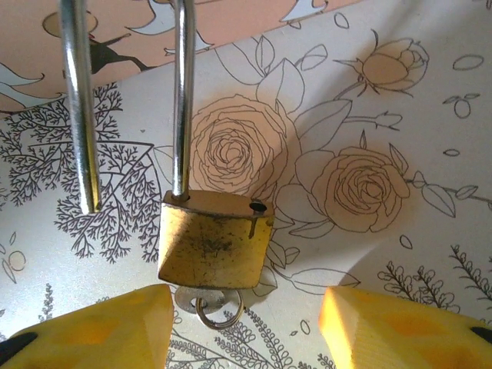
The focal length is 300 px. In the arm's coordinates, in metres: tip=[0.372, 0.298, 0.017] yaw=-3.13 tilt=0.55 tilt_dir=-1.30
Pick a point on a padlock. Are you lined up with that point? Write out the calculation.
Padlock: at (214, 243)
Spot straight below the gripper: (253, 295)
Gap right in the picture ≈ -0.007 m
Gap up in the picture ≈ 0.019 m
Picture right, in the arm's axes = (cos(yaw), sin(yaw)) = (cos(-3.13), sin(-3.13)) = (-1.000, -0.012)
Picture up, in the arm's axes = (-sin(yaw), cos(yaw)) = (0.012, -1.000)
Move = gap right * picture right + gap up * picture up = -0.007 * (-1.000, -0.012) + 0.019 * (0.012, -1.000) = (0.007, -0.019) m
New position = tip + move = (0.372, 0.298) + (0.007, -0.019) = (0.379, 0.279) m
Distance to move = sqrt(0.007^2 + (-0.019)^2) = 0.02025 m
Lined up (within 0.02 m)? 0.02025 >= 0.02, so no
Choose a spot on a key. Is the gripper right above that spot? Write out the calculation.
Key: at (197, 298)
Spot straight below the gripper: (253, 295)
Gap right in the picture ≈ -0.017 m
Gap up in the picture ≈ 0.000 m
Picture right, in the arm's axes = (cos(yaw), sin(yaw)) = (cos(-3.13), sin(-3.13)) = (-1.000, -0.012)
Picture up, in the arm's axes = (-sin(yaw), cos(yaw)) = (0.012, -1.000)
Move = gap right * picture right + gap up * picture up = -0.017 * (-1.000, -0.012) + 0.000 * (0.012, -1.000) = (0.017, 0.000) m
New position = tip + move = (0.372, 0.298) + (0.017, 0.000) = (0.389, 0.298) m
Distance to move = sqrt(0.017^2 + 0.000^2) = 0.017 m
Lined up (within 0.02 m)? 0.017 < 0.02, so yes
